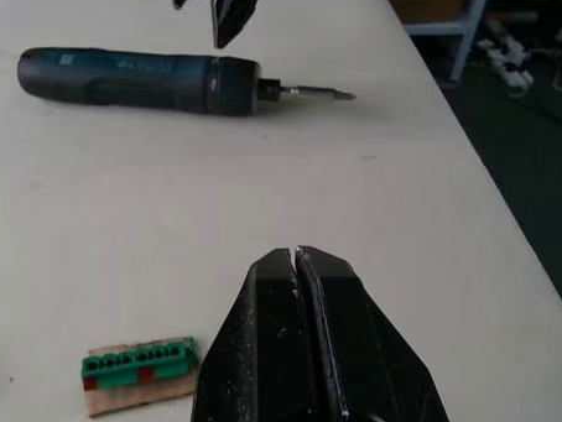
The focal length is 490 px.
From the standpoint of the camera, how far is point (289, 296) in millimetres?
73

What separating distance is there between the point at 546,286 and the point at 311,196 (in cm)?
13.3

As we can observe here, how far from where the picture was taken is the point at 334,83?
1.249 feet

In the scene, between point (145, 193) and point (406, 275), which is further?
point (145, 193)

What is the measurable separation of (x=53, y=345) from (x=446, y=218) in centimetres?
22.1

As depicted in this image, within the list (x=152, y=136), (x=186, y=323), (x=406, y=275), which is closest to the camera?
(x=186, y=323)

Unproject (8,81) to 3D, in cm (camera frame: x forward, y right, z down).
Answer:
(36.3, -21.1, -10.1)

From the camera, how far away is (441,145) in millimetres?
336

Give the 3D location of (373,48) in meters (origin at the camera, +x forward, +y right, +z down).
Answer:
(0.421, 0.078, -0.137)

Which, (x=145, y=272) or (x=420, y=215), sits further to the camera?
(x=420, y=215)

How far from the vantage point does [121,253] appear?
10.12 inches

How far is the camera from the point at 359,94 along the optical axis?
1.220 ft

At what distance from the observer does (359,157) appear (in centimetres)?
32.2

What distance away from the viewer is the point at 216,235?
10.60 inches

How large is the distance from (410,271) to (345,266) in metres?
0.19

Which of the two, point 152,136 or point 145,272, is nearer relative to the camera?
point 145,272

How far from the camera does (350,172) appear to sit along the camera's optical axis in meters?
0.31

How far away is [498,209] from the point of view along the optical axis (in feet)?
0.97

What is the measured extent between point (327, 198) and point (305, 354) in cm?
23.2

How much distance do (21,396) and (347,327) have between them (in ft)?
0.63

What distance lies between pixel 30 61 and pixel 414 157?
10.71 inches

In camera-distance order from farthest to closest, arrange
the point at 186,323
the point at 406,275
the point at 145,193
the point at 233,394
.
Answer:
the point at 145,193, the point at 406,275, the point at 186,323, the point at 233,394

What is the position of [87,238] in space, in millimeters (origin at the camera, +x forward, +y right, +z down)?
(263, -108, 15)
